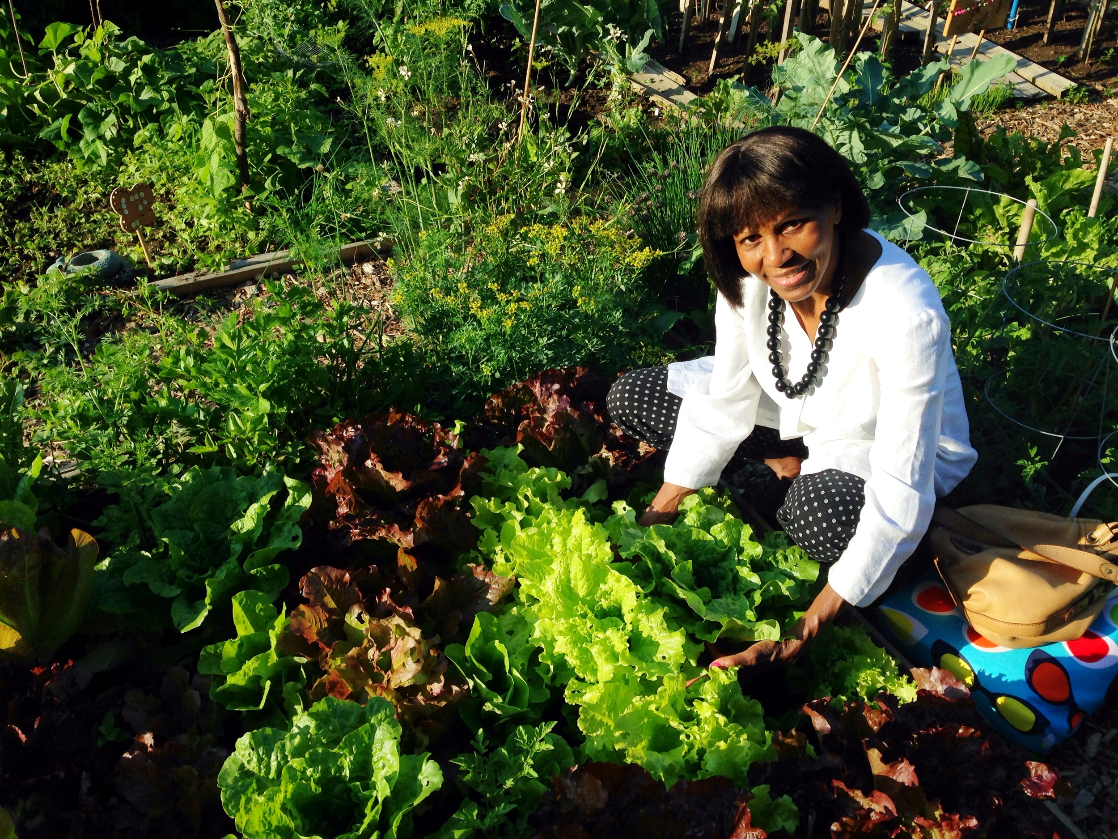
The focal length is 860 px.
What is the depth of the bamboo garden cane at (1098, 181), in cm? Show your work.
Edges: (1111, 136), (1091, 217)
Physical span: about 35.1 cm
Span in the image = sqrt((1111 - 1091)^2 + (217 - 136)^2) = 83 px
Depth = focal length * physical span / span in the image = 860 * 35.1 / 83 = 363.7 cm
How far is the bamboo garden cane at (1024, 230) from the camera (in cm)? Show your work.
Edges: (1033, 198), (1015, 264)
Physical span: about 26.9 cm
Span in the image = sqrt((1033 - 1015)^2 + (264 - 198)^2) = 68 px
Depth = focal length * physical span / span in the image = 860 * 26.9 / 68 = 340.2 cm
